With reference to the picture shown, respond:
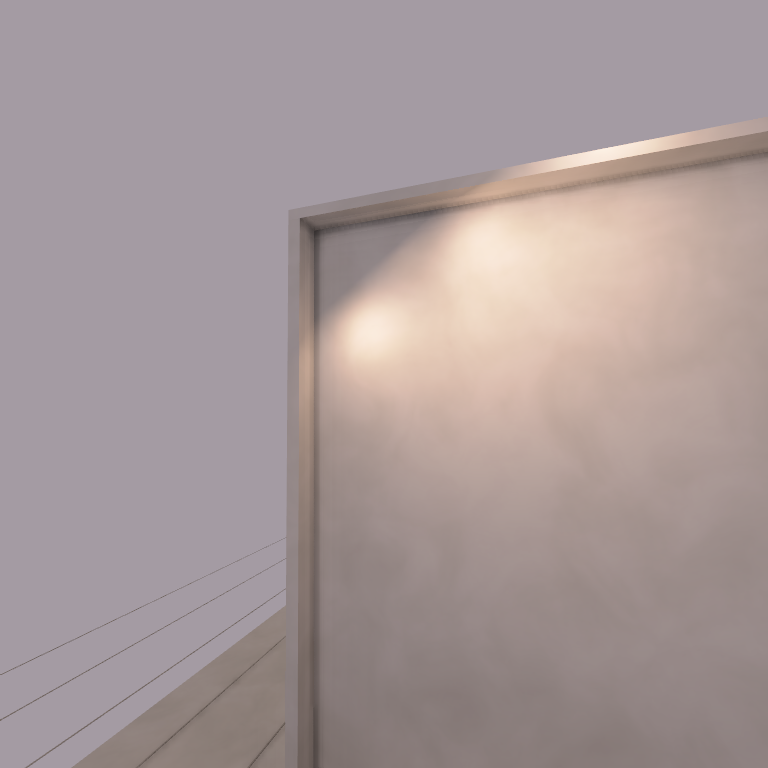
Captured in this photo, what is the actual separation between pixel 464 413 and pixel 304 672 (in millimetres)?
1329

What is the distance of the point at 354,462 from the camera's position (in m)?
1.97

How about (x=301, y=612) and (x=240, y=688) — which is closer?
(x=301, y=612)

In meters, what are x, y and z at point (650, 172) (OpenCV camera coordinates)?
(1.034, -0.821, 1.665)

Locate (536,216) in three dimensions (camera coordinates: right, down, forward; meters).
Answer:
(0.636, -0.699, 1.791)

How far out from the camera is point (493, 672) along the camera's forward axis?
1705 mm

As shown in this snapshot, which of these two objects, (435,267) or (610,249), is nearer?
(610,249)

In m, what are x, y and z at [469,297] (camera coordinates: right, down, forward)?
(0.370, -0.374, 1.855)

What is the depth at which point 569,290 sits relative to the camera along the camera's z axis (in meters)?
1.73

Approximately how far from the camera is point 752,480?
1.49 m

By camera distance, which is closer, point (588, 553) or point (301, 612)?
point (588, 553)

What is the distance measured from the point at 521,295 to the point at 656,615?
1.29 metres

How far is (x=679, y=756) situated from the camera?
1.49 m

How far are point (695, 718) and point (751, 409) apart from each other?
1088 millimetres

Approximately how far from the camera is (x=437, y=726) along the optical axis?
1.76 meters

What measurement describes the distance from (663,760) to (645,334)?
59.55 inches

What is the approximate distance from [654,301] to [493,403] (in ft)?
2.33

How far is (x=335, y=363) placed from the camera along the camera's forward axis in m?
2.04

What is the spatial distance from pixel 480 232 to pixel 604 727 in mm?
1974

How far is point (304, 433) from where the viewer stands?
6.431ft

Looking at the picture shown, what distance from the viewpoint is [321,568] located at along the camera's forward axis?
1977mm
